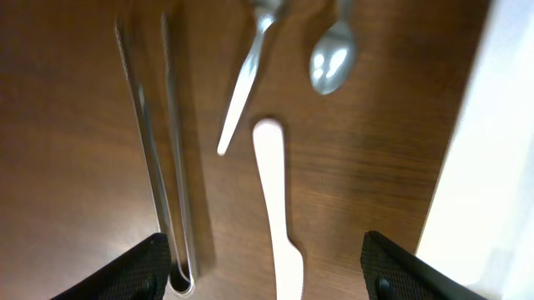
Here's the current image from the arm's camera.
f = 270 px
which one closer to gripper, the tray at (483, 150) or the teaspoon at (331, 57)?
[A] the teaspoon
[B] the tray
[A]
In a straight line, how far is the metal handle at (242, 92) from the fingertips?
[A] 8cm
[B] 14cm
[C] 4cm
[B]
How deep is the knife at (275, 217) relative to the fingertips, in the gripper's pointing direction?
[A] 18cm
[B] 10cm
[B]
